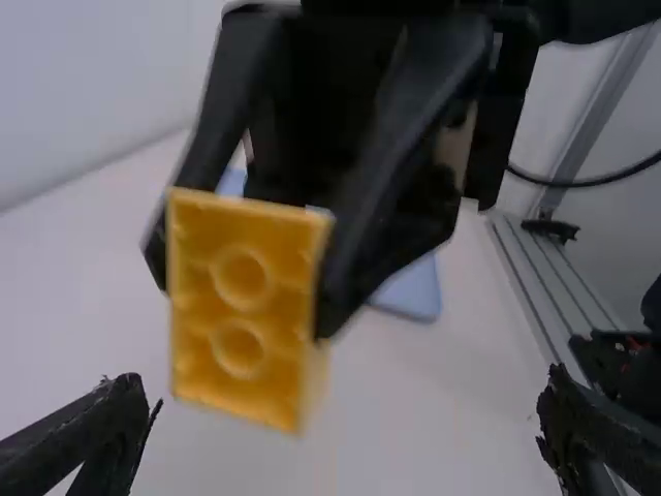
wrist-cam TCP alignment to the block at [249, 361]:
1.8 centimetres to the left, 2.0 centimetres up
